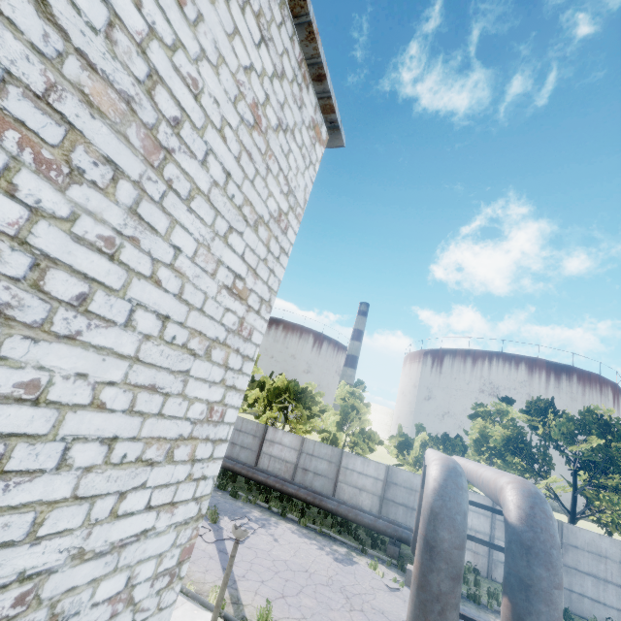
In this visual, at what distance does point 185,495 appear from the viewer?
13.4 feet

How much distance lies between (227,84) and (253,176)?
109cm

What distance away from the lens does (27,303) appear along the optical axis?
2.25 metres

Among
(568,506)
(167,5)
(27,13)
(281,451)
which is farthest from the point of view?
(568,506)

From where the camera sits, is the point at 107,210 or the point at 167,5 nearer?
the point at 107,210

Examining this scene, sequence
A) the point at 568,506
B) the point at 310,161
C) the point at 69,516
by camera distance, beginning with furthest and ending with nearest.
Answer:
1. the point at 568,506
2. the point at 310,161
3. the point at 69,516

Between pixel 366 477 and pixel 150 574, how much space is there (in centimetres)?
1794

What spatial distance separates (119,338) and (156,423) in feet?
3.76

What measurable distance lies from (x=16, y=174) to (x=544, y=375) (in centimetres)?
8914

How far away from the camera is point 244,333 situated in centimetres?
480

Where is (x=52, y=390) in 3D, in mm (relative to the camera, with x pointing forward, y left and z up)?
(2482, 2060, -640)

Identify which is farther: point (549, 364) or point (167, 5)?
point (549, 364)

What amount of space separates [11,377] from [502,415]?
28.8m

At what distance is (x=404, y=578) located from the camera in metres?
13.2

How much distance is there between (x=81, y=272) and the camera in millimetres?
2553

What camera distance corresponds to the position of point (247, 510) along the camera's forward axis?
15.8 metres

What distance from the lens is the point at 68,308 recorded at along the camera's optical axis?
8.21 ft

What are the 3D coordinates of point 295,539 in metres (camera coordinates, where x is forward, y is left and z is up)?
(14.09, 0.68, -10.37)

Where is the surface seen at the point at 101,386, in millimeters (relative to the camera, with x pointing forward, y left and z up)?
(2842, 1914, -697)

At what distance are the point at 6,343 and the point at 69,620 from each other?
8.91 ft

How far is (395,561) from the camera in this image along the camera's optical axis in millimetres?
14422

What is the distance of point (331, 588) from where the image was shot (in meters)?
10.9

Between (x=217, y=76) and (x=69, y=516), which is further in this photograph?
(x=217, y=76)
